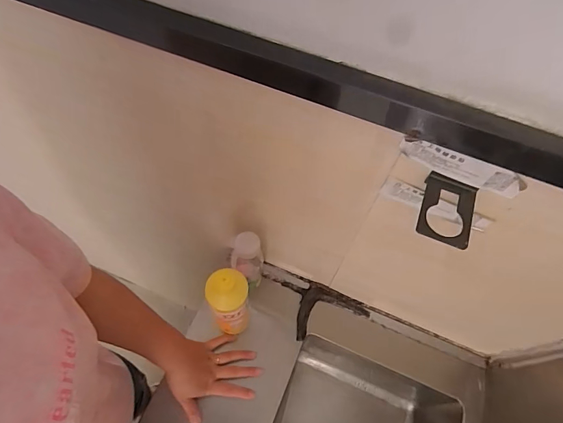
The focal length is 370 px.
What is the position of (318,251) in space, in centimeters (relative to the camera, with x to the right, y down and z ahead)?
(6.3, 6.9, 63.2)

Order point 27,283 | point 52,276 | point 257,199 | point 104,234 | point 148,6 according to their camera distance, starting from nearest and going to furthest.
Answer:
point 27,283, point 52,276, point 148,6, point 257,199, point 104,234

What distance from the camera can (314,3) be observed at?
0.371 meters

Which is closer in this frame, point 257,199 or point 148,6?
point 148,6

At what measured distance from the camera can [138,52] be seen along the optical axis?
15.35 inches

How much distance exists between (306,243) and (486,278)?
26.8 centimetres

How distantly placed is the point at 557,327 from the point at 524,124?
35.0 cm

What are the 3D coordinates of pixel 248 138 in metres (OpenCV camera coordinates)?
(-0.040, -0.089, 0.447)

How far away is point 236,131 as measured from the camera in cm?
44.5

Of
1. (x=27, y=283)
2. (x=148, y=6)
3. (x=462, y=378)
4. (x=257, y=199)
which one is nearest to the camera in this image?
(x=27, y=283)

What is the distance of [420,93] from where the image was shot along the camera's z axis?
319 mm

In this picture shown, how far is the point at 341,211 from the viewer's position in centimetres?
50.3

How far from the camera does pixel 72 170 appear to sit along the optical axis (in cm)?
73.2

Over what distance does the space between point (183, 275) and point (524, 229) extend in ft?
2.434

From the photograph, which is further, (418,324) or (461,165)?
(418,324)

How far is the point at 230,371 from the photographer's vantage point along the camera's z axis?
63.9 centimetres

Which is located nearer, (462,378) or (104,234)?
(462,378)

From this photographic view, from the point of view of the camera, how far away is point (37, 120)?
621 millimetres

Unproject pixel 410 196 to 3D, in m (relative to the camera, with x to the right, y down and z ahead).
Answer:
(0.144, -0.017, 0.411)

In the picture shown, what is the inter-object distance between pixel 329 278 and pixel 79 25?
0.544m

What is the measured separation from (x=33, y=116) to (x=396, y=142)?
593 mm

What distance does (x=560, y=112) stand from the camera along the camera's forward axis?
0.967 feet

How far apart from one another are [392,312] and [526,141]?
474 millimetres
